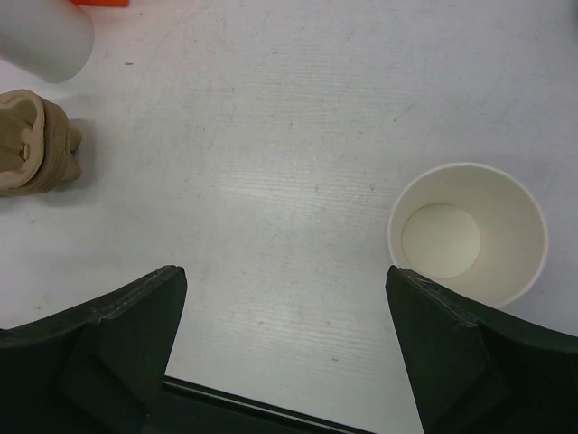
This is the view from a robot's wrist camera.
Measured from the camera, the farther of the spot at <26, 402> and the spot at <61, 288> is the spot at <61, 288>.
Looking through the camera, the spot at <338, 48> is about 36.0 cm away.
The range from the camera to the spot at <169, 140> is 40.3 cm.
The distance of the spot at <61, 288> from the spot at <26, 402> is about 43.0 cm.
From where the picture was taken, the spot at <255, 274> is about 36.1 cm away.
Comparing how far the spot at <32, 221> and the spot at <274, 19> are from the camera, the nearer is the spot at <274, 19>.
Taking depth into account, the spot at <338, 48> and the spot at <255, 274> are 24.5 cm apart.
